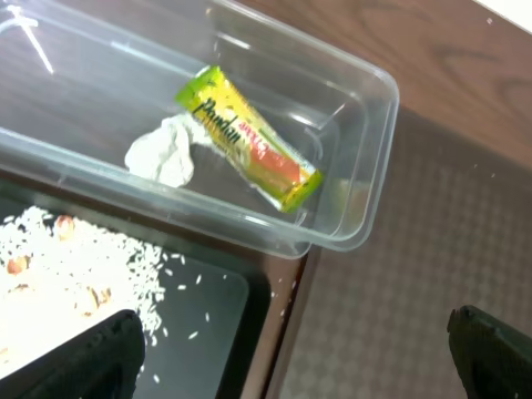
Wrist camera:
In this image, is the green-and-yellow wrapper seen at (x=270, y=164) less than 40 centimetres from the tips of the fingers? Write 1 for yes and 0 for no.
1
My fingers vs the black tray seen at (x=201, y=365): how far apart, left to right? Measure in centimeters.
7 centimetres left
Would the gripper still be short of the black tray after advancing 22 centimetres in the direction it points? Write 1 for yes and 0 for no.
0
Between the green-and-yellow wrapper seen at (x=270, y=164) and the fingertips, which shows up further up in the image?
the green-and-yellow wrapper seen at (x=270, y=164)
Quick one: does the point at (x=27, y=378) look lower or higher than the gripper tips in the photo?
lower
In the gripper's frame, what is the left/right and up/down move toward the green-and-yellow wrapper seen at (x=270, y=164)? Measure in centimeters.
2 centimetres left and 4 centimetres down
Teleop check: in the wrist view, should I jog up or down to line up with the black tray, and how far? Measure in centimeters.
17 centimetres down
